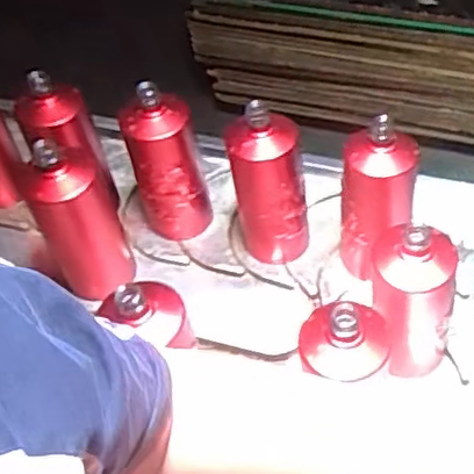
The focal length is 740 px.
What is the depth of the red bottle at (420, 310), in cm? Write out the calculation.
Endpoints: (417, 225), (409, 378)
True span ≈ 15.9 cm
Span in the image = sqrt((417 - 409)^2 + (378 - 225)^2) = 153 px
Distance from the camera = focal length * true span / span in the image = 740 * 15.9 / 153 = 76.9 cm
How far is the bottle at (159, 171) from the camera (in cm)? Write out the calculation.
Endpoints: (144, 80), (181, 241)
True span ≈ 20.1 cm
Span in the image = sqrt((181 - 144)^2 + (241 - 80)^2) = 165 px
Distance from the camera = focal length * true span / span in the image = 740 * 20.1 / 165 = 90.1 cm
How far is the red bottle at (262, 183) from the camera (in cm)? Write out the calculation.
Endpoints: (257, 100), (276, 265)
True span ≈ 19.8 cm
Span in the image = sqrt((276 - 257)^2 + (265 - 100)^2) = 166 px
Distance from the camera = focal length * true span / span in the image = 740 * 19.8 / 166 = 88.3 cm
